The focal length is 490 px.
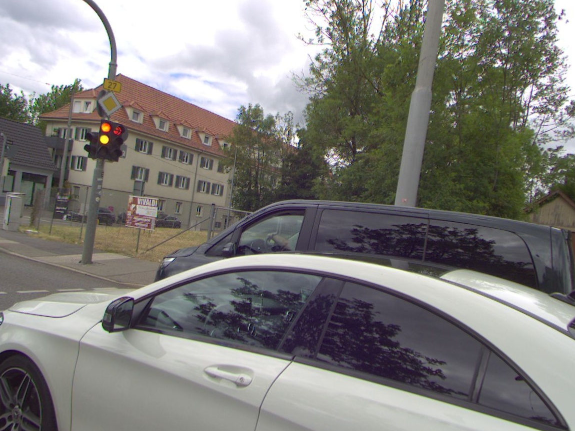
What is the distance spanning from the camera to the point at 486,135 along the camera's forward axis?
38.1 ft

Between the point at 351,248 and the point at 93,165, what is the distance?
5087 cm

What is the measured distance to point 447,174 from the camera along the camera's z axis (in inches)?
488

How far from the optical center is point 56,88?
193 feet

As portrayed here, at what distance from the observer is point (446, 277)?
2.06 metres

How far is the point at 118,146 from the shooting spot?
37.7 feet

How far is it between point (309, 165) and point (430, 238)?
42962mm

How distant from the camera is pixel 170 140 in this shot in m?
55.1

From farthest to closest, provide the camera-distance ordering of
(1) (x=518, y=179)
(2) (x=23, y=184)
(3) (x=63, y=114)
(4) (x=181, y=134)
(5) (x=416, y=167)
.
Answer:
(4) (x=181, y=134) > (3) (x=63, y=114) > (2) (x=23, y=184) > (1) (x=518, y=179) > (5) (x=416, y=167)

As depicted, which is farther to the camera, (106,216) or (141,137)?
(141,137)

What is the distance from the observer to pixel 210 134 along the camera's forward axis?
6246cm

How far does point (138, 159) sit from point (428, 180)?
1799 inches

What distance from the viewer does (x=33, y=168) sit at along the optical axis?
42.4 m

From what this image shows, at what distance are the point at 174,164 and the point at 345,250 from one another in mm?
56519

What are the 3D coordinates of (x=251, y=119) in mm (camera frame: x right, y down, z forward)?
(-3223, -8161, 43753)

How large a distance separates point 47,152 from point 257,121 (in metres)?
19.4

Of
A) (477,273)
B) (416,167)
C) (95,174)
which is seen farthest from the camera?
(95,174)

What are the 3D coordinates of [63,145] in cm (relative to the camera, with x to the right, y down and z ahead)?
(-2254, -676, 4965)

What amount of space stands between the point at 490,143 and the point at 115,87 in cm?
939

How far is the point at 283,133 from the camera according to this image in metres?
46.6

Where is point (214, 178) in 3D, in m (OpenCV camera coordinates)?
(-9.47, -4.60, 63.50)

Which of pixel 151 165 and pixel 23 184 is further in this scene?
pixel 151 165

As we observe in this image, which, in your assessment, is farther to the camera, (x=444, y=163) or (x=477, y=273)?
(x=444, y=163)
